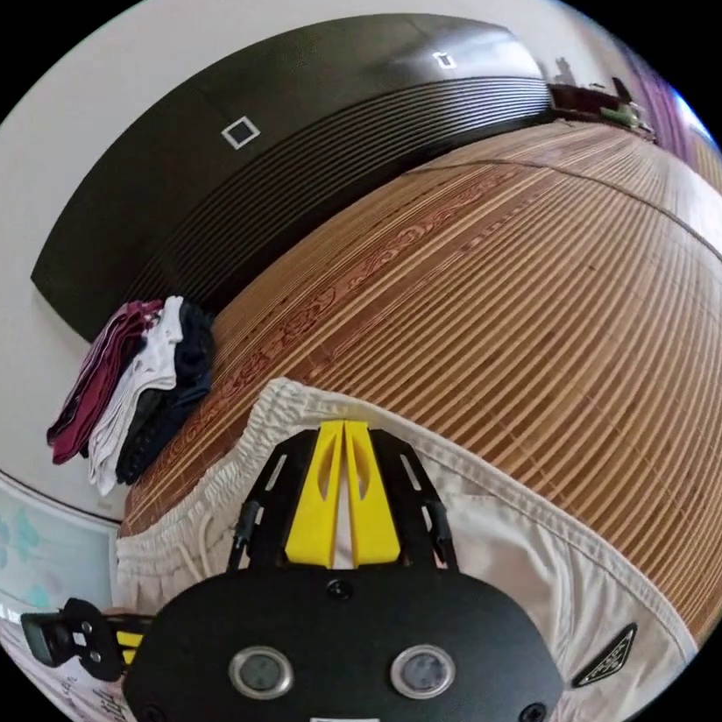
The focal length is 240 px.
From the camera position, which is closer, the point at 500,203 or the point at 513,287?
the point at 513,287

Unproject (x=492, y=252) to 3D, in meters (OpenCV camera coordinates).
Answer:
(0.157, -0.132, 0.261)

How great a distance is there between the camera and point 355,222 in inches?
21.03

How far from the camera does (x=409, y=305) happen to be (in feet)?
0.878

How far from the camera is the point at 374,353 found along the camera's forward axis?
0.248 metres

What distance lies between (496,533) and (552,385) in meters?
0.113

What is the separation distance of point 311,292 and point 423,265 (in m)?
0.193

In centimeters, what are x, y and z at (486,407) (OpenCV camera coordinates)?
(9.4, 3.2, 16.8)

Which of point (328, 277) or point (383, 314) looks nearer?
point (383, 314)

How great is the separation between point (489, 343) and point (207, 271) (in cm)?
73.0

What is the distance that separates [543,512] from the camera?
0.352 ft

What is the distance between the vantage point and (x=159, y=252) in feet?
1.705

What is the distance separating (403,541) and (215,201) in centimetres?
78.9

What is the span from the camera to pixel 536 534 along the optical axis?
0.333 feet

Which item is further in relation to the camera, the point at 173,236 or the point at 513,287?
the point at 173,236

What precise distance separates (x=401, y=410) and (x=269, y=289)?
1.483 feet

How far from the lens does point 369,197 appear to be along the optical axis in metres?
0.623

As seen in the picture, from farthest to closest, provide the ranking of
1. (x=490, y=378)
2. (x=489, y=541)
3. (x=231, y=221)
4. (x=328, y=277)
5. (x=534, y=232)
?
(x=231, y=221) → (x=328, y=277) → (x=534, y=232) → (x=490, y=378) → (x=489, y=541)

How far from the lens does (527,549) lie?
0.096 meters

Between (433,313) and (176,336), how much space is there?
1.418 feet

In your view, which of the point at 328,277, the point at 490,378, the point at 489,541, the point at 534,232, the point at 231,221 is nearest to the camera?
the point at 489,541

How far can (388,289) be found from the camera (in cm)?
30.2

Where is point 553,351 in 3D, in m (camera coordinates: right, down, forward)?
(0.157, -0.012, 0.168)
